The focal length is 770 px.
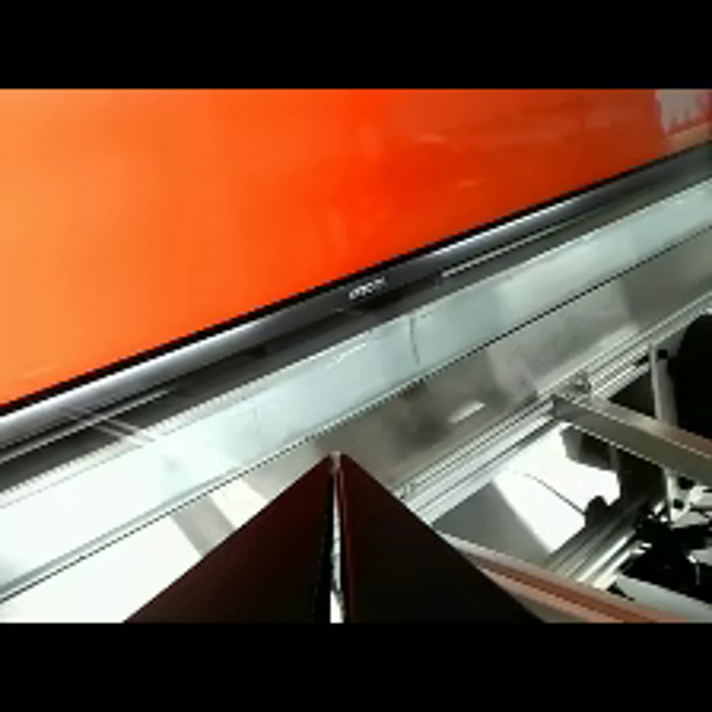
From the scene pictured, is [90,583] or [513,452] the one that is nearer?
[90,583]

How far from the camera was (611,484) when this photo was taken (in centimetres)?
58.5

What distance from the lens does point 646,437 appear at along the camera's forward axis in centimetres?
44.7

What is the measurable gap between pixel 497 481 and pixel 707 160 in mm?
383

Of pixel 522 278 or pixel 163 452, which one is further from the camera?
pixel 522 278

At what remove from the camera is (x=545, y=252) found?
20.50 inches

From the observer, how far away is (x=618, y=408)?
490 mm

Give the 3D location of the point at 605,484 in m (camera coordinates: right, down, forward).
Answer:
(0.207, 0.088, 0.579)

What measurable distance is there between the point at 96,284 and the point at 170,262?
0.037m

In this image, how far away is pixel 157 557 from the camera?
0.363m

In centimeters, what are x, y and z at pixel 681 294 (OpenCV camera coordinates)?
(29.5, -6.3, 64.3)

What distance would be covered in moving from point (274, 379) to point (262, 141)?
0.121 metres

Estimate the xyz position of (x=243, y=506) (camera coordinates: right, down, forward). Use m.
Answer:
(-0.045, 0.071, 0.389)

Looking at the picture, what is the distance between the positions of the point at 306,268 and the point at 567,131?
0.252 metres

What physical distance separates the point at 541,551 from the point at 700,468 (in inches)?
5.93

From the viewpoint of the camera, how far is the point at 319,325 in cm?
41.5

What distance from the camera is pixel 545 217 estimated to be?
1.769 feet

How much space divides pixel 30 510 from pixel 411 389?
223 millimetres

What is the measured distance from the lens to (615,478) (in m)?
0.585

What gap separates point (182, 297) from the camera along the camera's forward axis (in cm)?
36.7

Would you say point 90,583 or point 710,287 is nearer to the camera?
point 90,583
